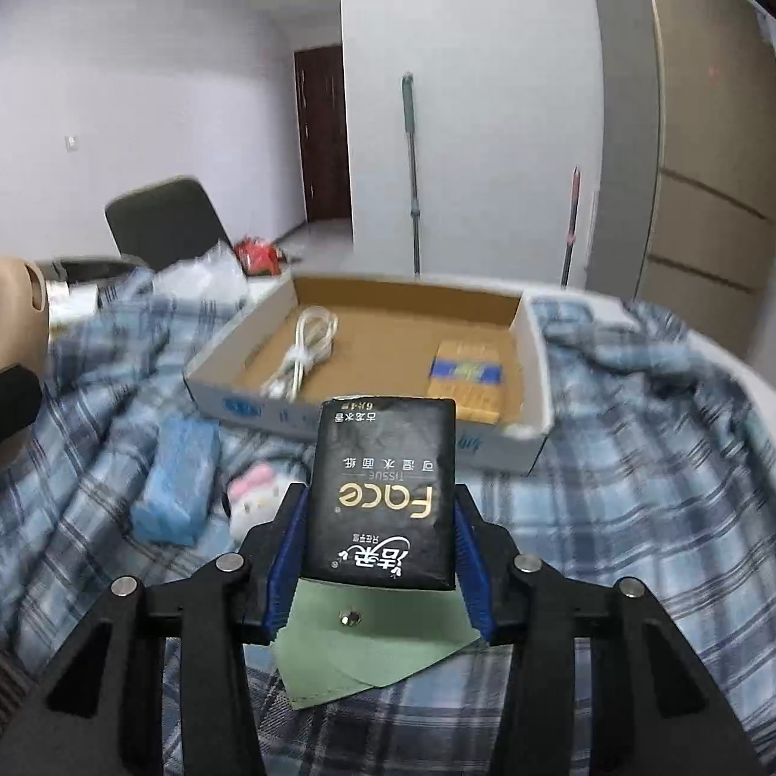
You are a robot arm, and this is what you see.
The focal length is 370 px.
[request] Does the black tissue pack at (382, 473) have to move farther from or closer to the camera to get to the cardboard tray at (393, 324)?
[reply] farther
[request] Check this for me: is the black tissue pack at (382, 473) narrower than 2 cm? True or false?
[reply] false
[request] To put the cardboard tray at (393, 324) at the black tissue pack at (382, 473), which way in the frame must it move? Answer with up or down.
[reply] down
